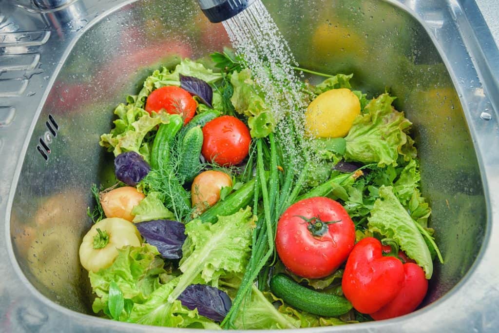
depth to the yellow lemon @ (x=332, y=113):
89.6 centimeters
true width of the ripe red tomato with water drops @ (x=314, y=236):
9.1 centimeters
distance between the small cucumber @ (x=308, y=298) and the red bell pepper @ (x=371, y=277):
8.4 centimeters
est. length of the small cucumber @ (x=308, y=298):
9.6 centimeters
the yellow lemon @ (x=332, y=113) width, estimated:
6.8 centimeters
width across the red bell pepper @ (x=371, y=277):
8.4 centimeters
